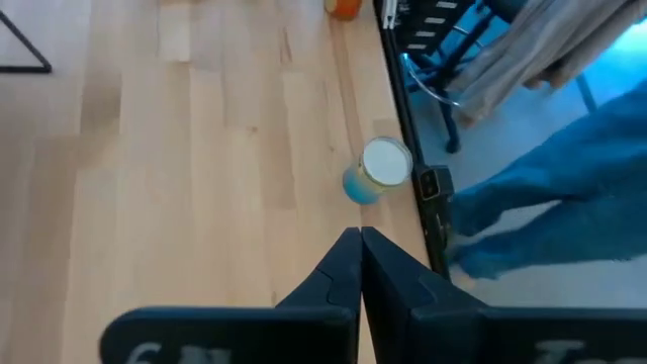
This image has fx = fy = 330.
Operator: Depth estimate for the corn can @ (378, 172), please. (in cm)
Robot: 40.9cm
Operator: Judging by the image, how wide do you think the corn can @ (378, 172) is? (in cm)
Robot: 5.8cm
